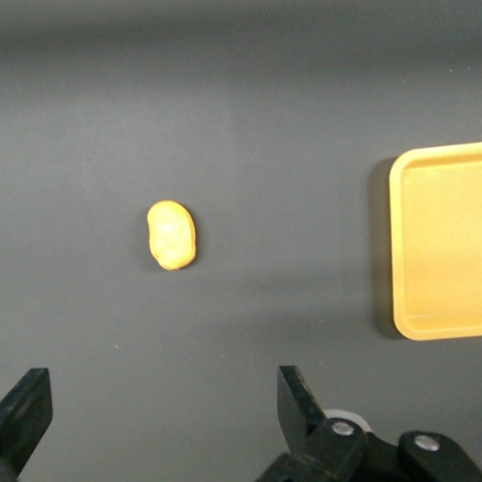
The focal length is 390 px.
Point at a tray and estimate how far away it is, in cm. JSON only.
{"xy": [449, 191], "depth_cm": 53.4}
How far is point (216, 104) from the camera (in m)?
0.54
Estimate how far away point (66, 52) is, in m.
0.54
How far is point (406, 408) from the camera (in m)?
0.58
